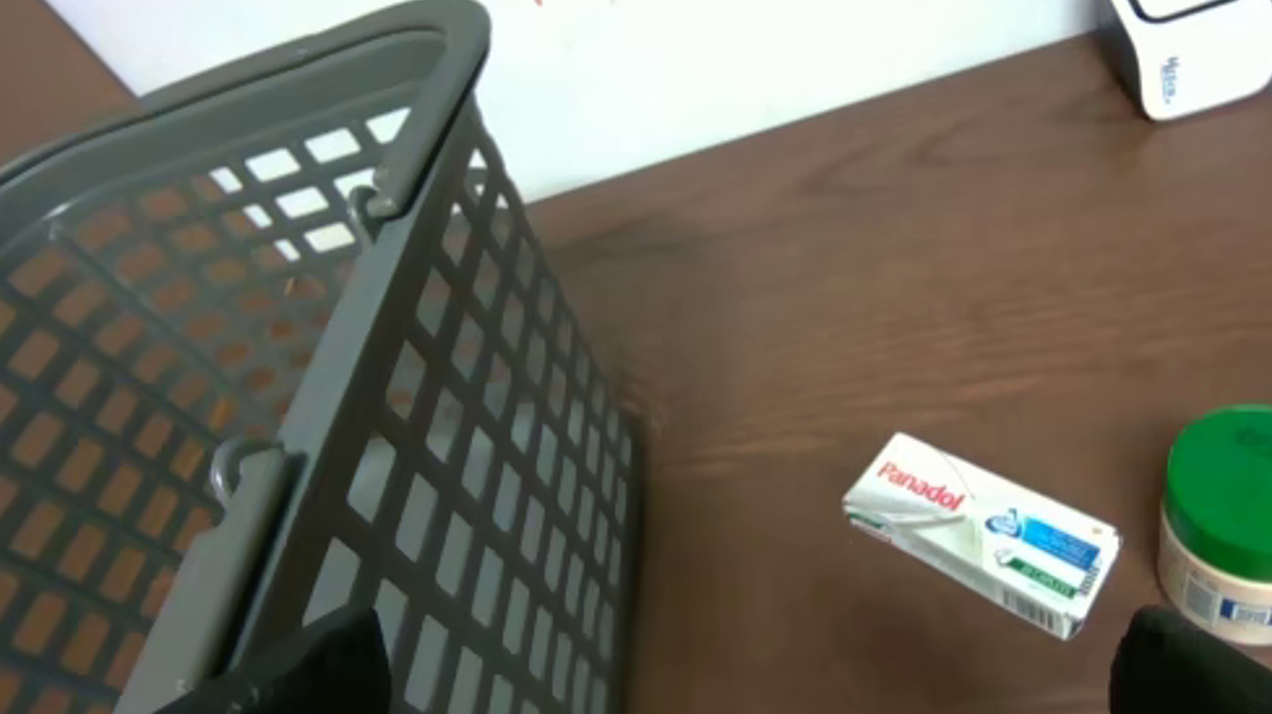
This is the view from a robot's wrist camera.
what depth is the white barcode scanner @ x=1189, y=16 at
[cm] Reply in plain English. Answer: Seen from the camera, the white barcode scanner @ x=1189, y=16 lies at a depth of 54.0 centimetres.
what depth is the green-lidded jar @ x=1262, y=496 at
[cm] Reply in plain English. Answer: Seen from the camera, the green-lidded jar @ x=1262, y=496 lies at a depth of 30.6 centimetres.
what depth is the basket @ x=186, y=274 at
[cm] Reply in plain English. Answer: Seen from the camera, the basket @ x=186, y=274 lies at a depth of 43.4 centimetres.
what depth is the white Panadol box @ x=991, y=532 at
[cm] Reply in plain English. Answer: Seen from the camera, the white Panadol box @ x=991, y=532 lies at a depth of 38.8 centimetres.
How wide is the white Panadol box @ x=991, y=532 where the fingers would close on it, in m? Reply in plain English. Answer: Measured across, the white Panadol box @ x=991, y=532 comes to 0.051 metres.
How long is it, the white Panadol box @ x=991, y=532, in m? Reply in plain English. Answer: A ruler laid along the white Panadol box @ x=991, y=532 would read about 0.121 metres.
